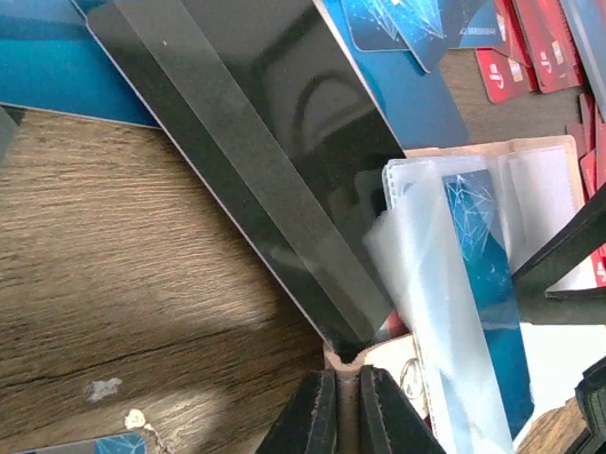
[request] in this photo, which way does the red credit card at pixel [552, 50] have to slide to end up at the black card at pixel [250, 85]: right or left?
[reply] Left
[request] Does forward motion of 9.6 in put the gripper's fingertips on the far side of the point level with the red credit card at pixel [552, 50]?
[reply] Yes
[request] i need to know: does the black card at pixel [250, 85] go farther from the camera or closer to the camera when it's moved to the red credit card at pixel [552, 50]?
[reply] Farther
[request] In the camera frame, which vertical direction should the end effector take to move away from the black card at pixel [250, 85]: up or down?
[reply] Down
